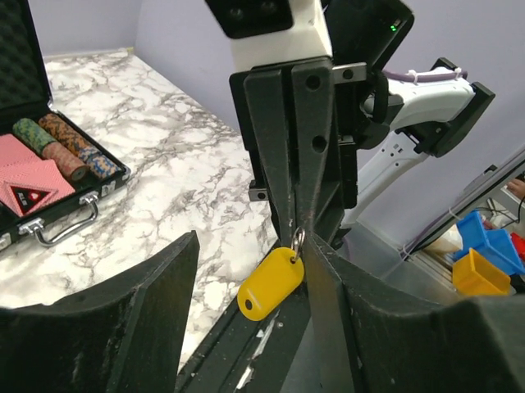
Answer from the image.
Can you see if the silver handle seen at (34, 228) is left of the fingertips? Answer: yes
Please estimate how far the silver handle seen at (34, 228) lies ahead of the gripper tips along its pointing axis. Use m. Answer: 0.180 m
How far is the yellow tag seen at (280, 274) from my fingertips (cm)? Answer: 3.0 cm
